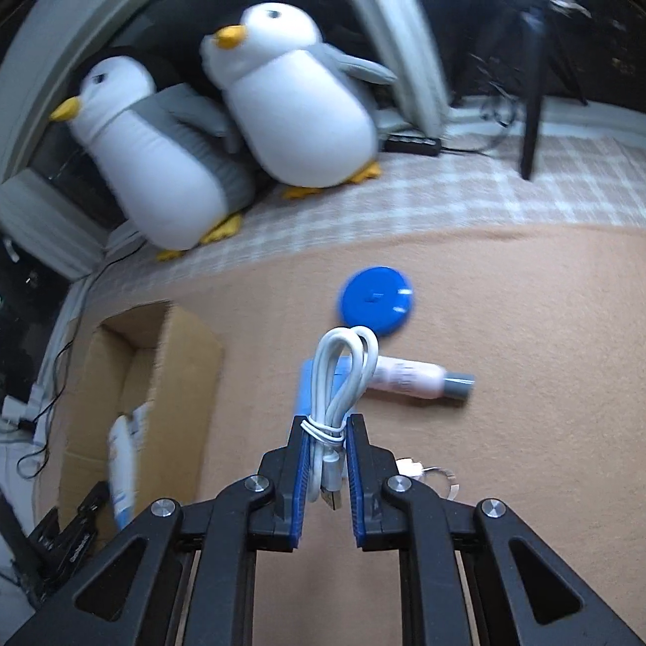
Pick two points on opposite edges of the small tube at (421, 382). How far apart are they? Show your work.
Physical size ≈ 1.9 cm
Edges: (419, 397), (425, 363)
Size in pixels = √((425 − 419)² + (397 − 363)²) = 35 px
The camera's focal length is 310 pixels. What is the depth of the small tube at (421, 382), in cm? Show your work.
Distance from the camera = focal length × physical size / size in pixels = 310 × 1.9 / 35 = 16.8 cm
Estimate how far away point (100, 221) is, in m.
0.507
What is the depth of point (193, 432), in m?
0.206
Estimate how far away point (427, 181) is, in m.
0.239
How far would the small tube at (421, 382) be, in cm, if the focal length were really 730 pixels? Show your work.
Distance from the camera = focal length × physical size / size in pixels = 730 × 1.9 / 35 = 39.6 cm
